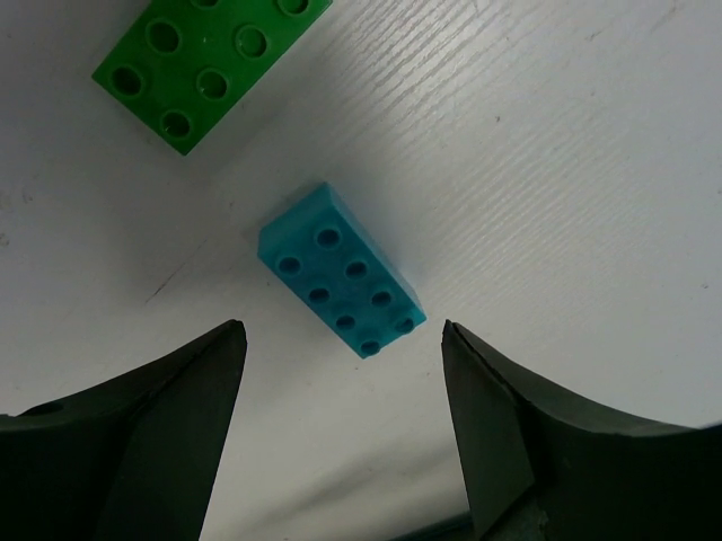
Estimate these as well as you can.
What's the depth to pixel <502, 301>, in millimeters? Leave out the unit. 199
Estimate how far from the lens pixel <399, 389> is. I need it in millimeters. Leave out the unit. 221
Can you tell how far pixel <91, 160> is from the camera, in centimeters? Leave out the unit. 13.9
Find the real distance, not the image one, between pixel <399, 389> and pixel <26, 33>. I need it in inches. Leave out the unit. 7.6
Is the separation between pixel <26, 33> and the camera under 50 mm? No
